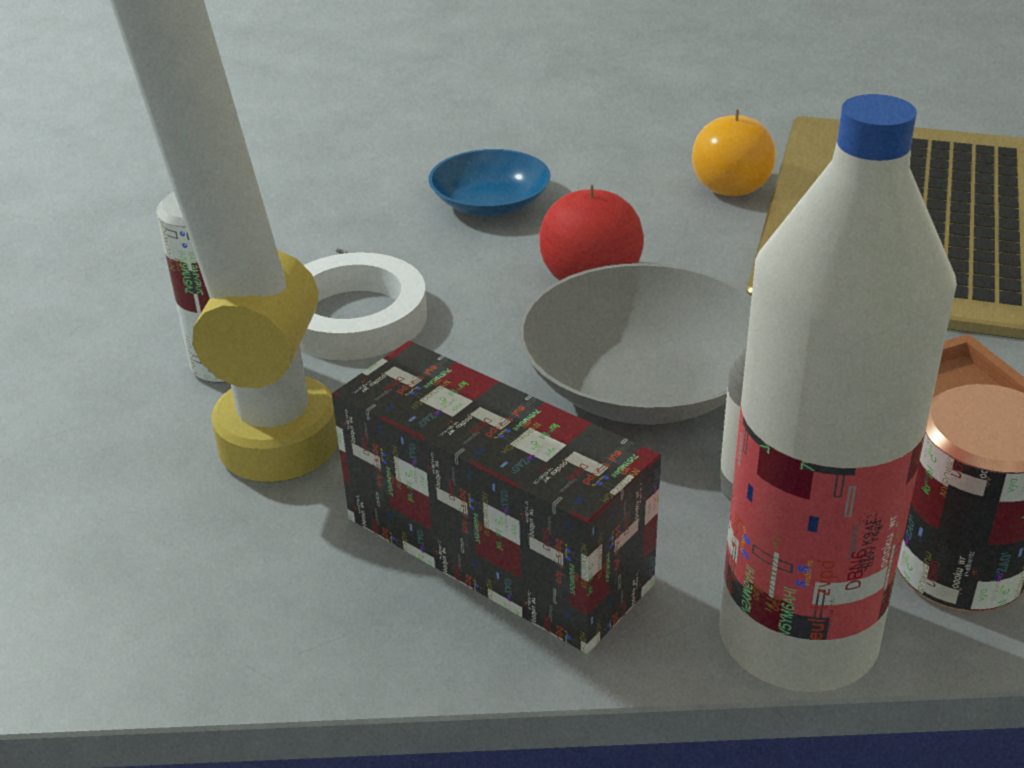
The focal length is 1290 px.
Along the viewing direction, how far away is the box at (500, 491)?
0.681 meters
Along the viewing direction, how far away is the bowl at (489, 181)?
1.140 meters
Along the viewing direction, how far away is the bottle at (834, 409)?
0.569 meters
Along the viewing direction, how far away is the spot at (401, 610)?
0.735 meters
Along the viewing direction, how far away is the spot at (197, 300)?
0.870 meters
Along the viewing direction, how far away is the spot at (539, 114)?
1.260 meters
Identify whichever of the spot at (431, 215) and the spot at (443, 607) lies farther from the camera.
The spot at (431, 215)
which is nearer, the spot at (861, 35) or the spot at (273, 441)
The spot at (273, 441)
